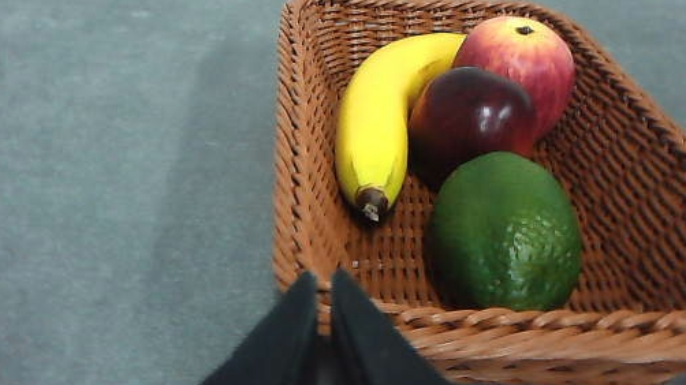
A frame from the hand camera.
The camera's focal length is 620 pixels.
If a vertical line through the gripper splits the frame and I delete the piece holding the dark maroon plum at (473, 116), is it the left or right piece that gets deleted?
right
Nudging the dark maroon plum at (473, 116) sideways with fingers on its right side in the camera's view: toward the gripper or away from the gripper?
toward the gripper
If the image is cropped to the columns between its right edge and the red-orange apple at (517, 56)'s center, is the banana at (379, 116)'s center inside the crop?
no
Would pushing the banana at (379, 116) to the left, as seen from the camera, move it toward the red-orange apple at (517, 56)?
no
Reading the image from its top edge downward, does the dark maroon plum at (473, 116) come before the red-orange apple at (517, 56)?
no
